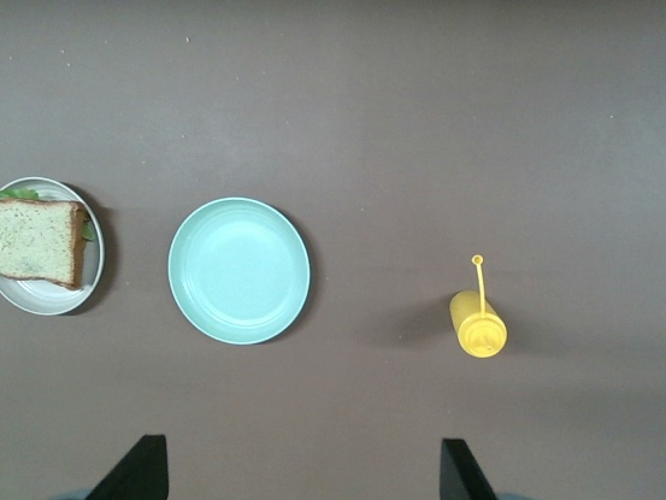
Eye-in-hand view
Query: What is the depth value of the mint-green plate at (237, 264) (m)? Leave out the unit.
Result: 0.644
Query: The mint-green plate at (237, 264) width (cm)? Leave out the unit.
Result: 19.7
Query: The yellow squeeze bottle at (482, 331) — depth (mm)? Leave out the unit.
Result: 458
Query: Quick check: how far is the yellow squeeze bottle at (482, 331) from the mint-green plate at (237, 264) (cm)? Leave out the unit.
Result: 34.4
